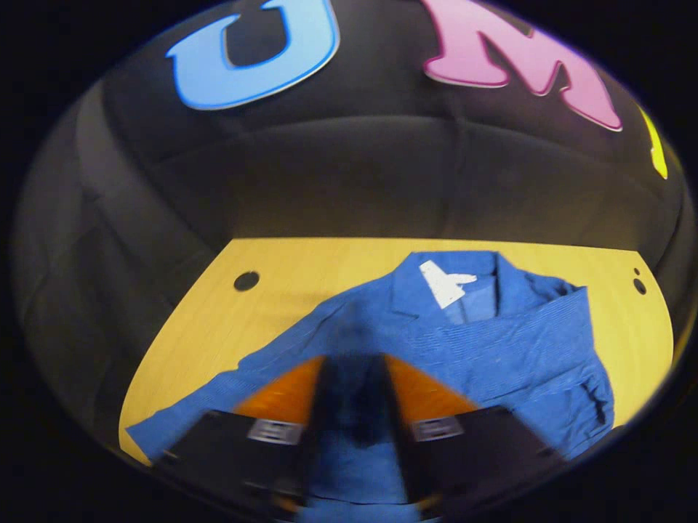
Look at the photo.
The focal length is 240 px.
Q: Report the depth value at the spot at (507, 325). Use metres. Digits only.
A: 0.247
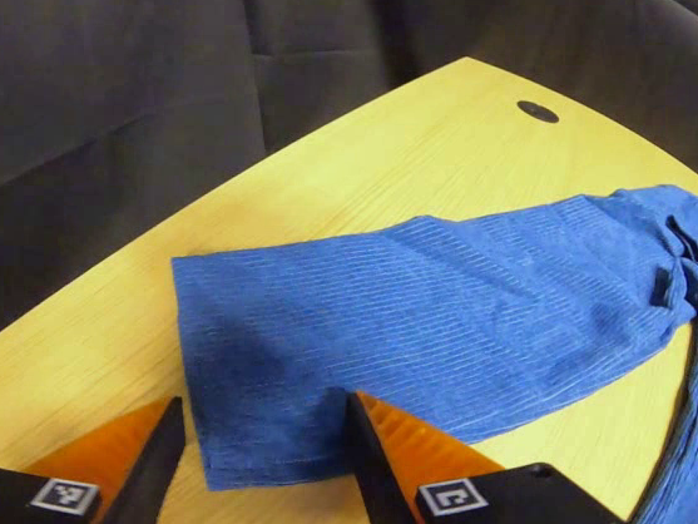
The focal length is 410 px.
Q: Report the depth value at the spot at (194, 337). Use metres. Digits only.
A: 0.167
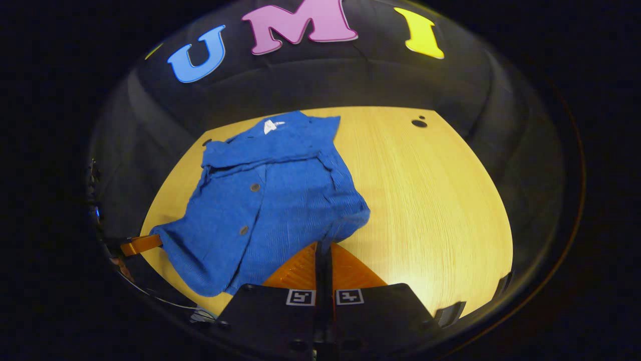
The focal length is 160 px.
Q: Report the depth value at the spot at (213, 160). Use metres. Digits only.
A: 0.361
